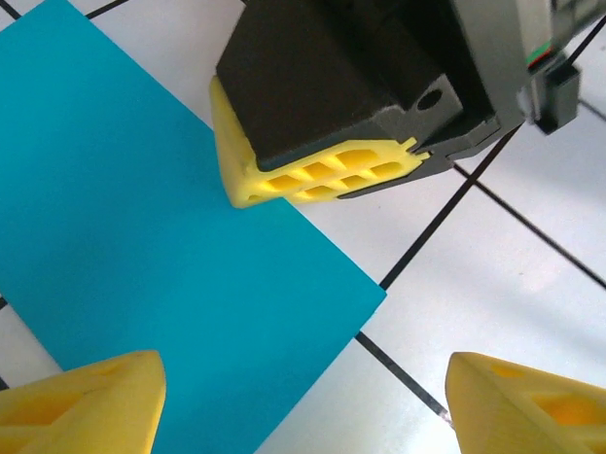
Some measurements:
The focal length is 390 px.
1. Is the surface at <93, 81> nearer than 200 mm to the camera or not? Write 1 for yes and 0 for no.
1
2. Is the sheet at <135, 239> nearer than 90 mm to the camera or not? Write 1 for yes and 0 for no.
0
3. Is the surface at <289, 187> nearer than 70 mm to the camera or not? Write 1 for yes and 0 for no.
0
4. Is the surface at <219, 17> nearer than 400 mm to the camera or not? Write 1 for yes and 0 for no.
1
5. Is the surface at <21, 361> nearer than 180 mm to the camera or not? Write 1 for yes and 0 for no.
1
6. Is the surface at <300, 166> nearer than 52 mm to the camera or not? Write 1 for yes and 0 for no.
0
